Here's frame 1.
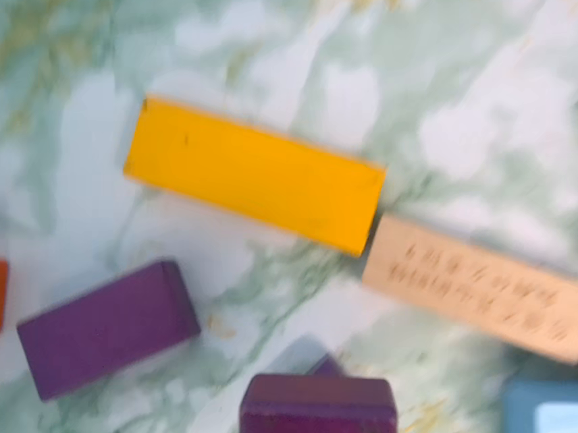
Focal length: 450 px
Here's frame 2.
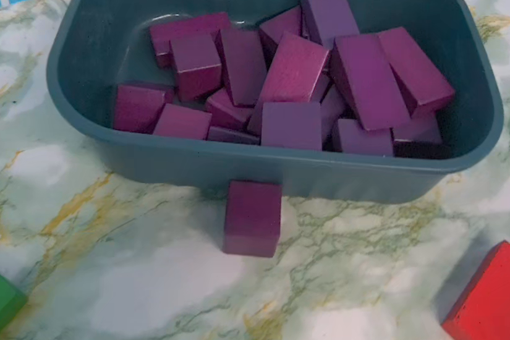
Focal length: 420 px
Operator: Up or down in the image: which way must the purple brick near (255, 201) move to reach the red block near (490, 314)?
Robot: down
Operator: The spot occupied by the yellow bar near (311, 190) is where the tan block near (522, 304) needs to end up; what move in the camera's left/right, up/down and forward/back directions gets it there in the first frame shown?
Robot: 6.9 centimetres left, 3.6 centimetres up, 0.7 centimetres forward
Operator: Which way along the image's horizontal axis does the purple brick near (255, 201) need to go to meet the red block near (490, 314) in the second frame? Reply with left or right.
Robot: right
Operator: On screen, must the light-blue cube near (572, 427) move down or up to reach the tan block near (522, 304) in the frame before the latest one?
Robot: up
